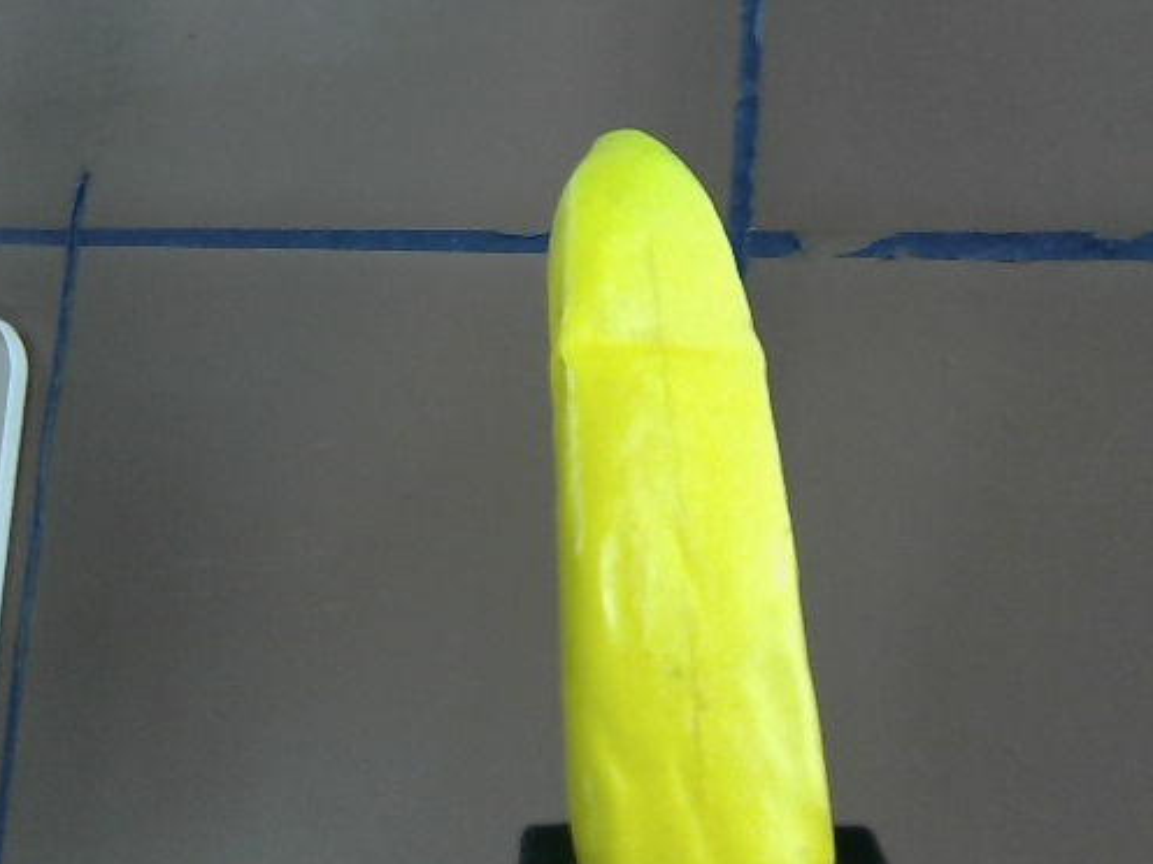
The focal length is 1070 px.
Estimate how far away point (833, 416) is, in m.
0.39
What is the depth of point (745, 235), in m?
0.41
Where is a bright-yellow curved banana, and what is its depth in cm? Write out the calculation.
Position in the image: (686, 690)
Edges: (559, 512), (784, 496)
Apparent size = sqrt((784 - 559)**2 + (512 - 496)**2) = 226 px
Physical size ~ 2.8 cm
Distance from the camera = focal length * physical size / apparent size = 1070 * 2.8 / 226 = 13.3 cm
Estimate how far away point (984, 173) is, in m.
0.38
